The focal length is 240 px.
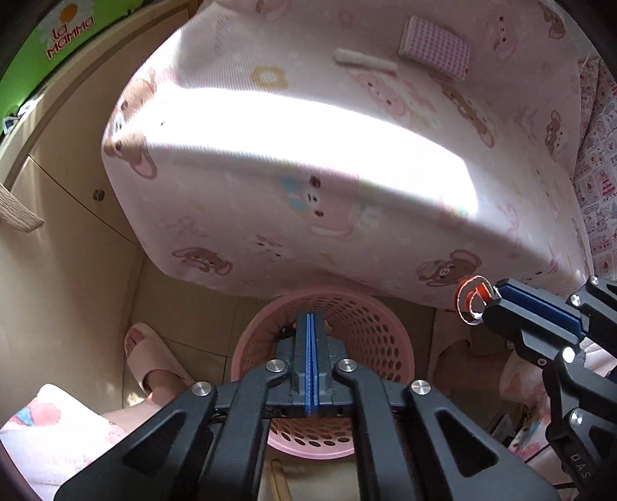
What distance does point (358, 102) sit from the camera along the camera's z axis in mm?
121

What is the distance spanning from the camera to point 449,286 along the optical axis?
0.21m

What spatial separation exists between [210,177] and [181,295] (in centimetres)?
44.0

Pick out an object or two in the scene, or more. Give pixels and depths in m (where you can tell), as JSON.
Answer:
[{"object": "scrap", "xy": [472, 298]}, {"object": "slipper", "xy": [150, 355], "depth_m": 0.368}, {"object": "basket", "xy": [385, 330], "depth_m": 0.325}, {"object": "white stick", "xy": [363, 63], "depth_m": 0.137}]

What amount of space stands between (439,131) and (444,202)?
0.06 m

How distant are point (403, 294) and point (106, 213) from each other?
0.48m

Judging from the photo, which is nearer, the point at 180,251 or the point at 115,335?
the point at 180,251

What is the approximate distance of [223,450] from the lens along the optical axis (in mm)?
42

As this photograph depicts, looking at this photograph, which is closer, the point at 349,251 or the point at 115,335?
the point at 349,251

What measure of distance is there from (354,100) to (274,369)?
0.15m

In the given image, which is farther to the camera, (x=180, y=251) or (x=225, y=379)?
(x=225, y=379)

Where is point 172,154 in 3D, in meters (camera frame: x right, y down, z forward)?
(-0.067, -0.051, 0.097)

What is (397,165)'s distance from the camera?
4.27 inches

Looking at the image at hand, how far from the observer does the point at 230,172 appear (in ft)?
0.35

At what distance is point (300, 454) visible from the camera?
22.7 cm

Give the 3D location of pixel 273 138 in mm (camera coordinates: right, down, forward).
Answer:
(-16, -56, 101)

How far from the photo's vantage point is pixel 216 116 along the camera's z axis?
0.10 meters

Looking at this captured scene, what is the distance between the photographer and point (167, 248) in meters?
0.22
